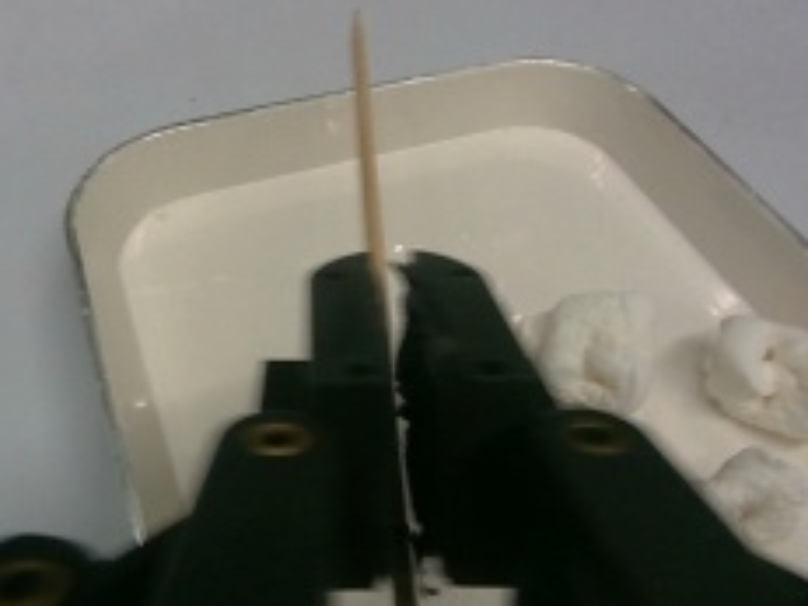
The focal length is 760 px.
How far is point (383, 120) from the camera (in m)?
0.202
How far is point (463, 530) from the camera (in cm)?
7.9
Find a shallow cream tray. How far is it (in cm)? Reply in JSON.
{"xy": [547, 176], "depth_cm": 20.3}
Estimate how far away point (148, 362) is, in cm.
16.1
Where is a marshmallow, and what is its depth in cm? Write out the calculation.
Position in the image: (778, 383)
Endpoints: (773, 432), (805, 335)
Size in the image = sqrt((805 - 773)^2 + (432 - 335)^2) = 102 px
Physical size ≈ 2.0 cm
Depth = focal length * physical size / size in the image = 760 * 2.0 / 102 = 14.9 cm
